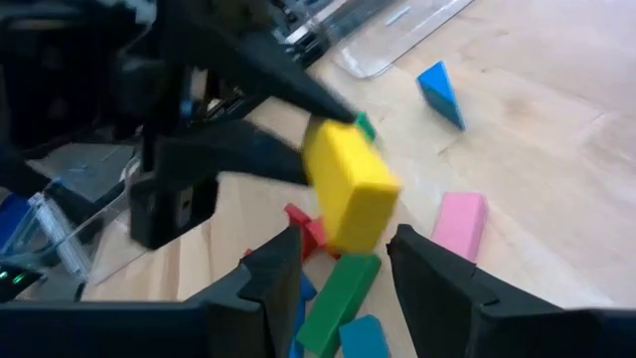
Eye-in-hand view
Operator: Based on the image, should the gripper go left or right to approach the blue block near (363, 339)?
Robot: Right.
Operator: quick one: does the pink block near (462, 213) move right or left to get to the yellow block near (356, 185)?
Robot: Left.
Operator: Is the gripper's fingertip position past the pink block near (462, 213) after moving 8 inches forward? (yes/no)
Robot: Yes.
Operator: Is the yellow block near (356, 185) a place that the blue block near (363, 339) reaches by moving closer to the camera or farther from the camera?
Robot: Closer.
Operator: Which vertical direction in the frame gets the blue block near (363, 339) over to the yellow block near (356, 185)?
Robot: Up.
